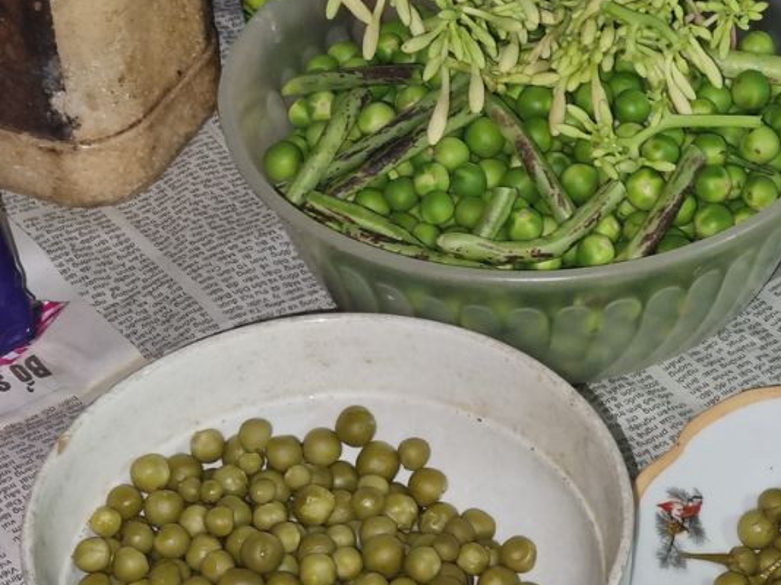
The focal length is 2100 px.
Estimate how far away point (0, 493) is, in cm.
71.9
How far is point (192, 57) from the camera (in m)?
0.825
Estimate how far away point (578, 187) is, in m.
0.710
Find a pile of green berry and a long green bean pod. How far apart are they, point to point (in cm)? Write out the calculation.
Pile of green berry: at (571, 154), depth ~ 73.0 cm
Long green bean pod: at (541, 243), depth ~ 68.6 cm
Offset in the image plane ~ 3.4 cm
Depth offset = 73.0 - 68.6 = 4.4 cm
Straight-line distance = sqrt(offset in the image plane**2 + depth offset**2) = sqrt(3.4**2 + 4.4**2) = 5.6 cm
